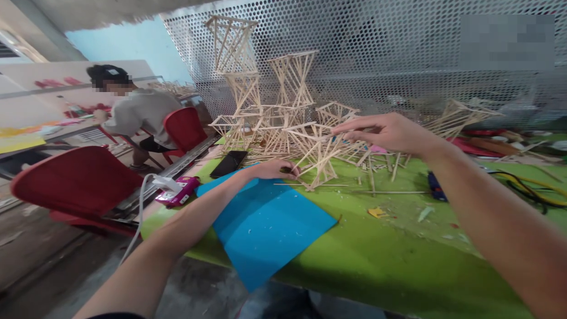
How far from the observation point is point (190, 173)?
44.2 cm

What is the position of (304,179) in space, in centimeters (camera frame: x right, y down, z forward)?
(5.9, 7.6, 41.5)

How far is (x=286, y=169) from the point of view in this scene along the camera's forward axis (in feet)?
1.427

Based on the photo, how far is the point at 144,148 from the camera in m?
1.339

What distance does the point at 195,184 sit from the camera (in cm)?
38.0

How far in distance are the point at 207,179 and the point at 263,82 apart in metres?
0.497

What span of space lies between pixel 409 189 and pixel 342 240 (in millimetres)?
249

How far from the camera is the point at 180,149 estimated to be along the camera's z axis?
1.259m

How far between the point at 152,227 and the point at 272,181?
303 millimetres

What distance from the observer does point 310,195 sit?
361mm

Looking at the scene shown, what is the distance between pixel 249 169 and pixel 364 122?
0.268 meters

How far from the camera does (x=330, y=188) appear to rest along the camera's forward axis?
0.382 metres

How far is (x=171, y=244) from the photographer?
23.1 centimetres

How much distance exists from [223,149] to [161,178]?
262mm

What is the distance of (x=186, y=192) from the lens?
35.2 centimetres

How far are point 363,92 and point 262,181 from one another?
0.654 metres

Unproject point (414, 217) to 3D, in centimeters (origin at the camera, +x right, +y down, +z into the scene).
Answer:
(26.5, 15.7, 31.5)

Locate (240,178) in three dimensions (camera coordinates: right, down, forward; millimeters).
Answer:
(-105, 62, 336)
